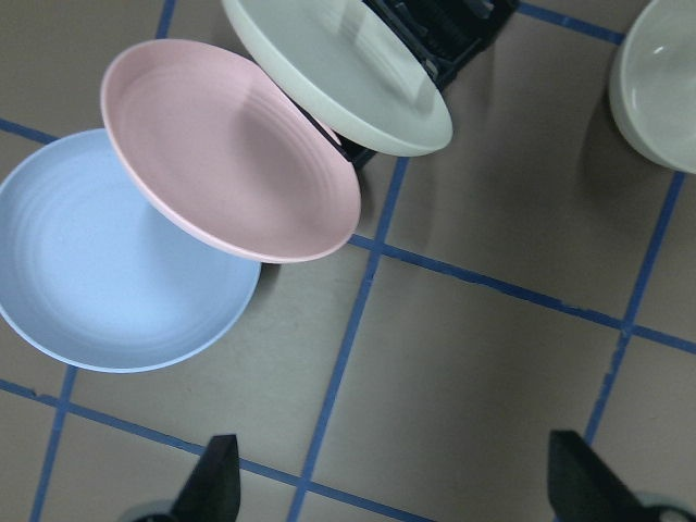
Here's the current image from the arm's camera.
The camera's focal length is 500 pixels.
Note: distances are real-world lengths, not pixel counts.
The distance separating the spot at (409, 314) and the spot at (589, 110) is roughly 24.6 centimeters.
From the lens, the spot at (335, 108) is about 29.0 centimeters away.
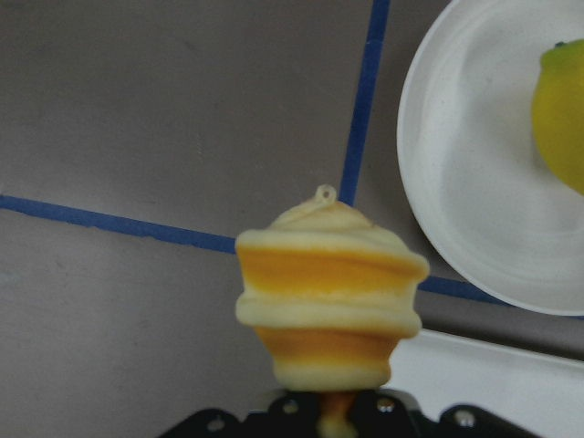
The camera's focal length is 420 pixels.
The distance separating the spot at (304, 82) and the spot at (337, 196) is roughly 7.1 centimeters.
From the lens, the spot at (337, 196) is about 26.0 centimeters away.
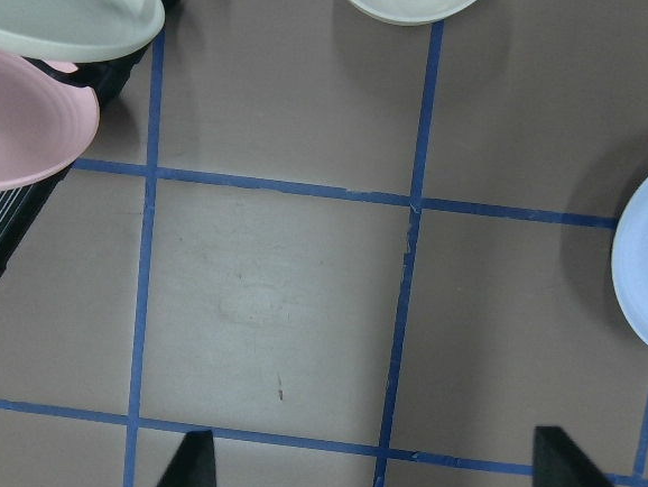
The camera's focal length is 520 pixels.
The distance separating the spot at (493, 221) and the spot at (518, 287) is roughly 6.5 centimeters.
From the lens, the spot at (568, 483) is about 12.2 centimeters away.
